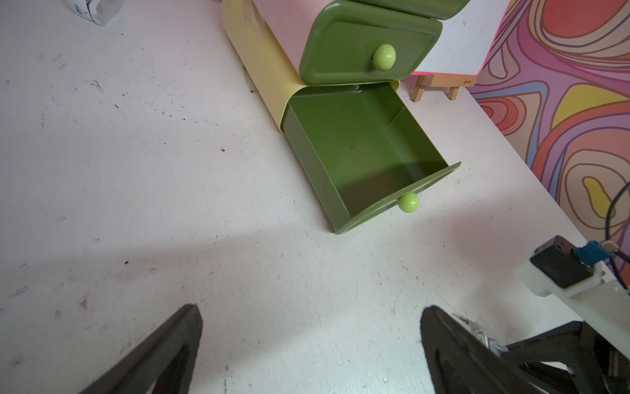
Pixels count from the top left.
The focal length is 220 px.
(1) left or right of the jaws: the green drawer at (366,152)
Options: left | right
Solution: right
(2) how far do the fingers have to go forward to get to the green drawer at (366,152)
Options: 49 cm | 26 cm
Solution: 26 cm
